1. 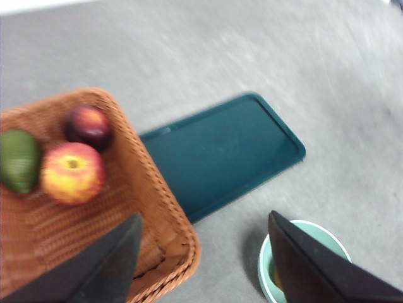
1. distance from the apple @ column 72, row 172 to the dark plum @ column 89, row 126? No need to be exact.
7 centimetres
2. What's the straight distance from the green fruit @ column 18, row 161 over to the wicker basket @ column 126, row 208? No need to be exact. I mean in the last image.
14 centimetres
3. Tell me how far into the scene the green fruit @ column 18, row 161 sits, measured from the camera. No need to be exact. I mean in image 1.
35 centimetres
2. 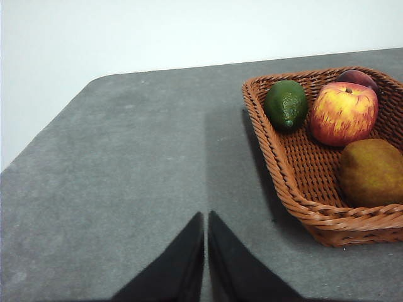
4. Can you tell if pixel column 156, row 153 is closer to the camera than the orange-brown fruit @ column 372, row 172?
no
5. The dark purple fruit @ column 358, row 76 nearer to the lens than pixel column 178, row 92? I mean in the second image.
yes
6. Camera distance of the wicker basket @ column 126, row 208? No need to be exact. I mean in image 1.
39 centimetres
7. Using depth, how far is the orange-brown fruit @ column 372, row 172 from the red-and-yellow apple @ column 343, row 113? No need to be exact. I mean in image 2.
9 centimetres
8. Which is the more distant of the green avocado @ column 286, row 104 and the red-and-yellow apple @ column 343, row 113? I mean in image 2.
the green avocado
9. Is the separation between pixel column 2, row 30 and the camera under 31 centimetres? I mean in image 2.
no
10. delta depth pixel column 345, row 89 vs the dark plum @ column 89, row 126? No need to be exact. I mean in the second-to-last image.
23 centimetres
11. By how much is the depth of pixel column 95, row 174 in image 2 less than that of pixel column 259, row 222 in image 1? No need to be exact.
6 centimetres
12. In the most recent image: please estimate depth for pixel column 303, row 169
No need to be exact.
32 centimetres
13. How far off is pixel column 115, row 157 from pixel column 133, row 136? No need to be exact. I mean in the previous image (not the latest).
5 centimetres
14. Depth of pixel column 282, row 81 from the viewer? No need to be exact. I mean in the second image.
39 centimetres
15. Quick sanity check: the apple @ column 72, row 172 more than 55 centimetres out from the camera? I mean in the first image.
no
